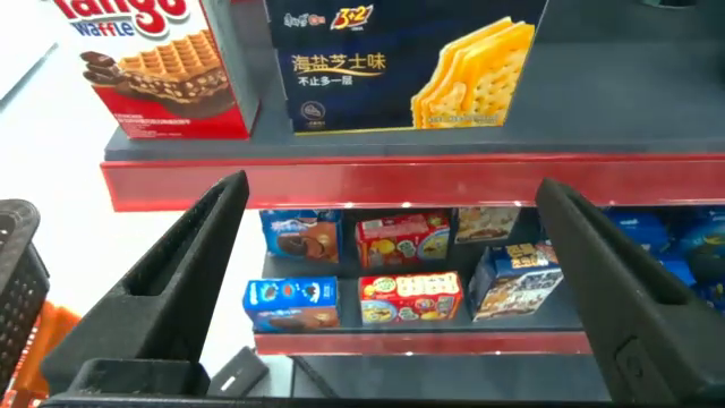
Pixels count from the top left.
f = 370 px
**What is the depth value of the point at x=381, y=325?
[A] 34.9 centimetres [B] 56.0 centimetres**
B

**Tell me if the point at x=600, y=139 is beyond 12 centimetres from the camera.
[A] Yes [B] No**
A

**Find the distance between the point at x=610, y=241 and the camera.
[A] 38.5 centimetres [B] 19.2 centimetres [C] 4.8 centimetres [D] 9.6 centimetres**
D

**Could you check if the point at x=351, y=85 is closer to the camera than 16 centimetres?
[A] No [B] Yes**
A

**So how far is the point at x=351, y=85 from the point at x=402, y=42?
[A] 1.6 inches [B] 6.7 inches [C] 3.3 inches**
A

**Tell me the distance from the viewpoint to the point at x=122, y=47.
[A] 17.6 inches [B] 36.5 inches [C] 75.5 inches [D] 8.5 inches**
D

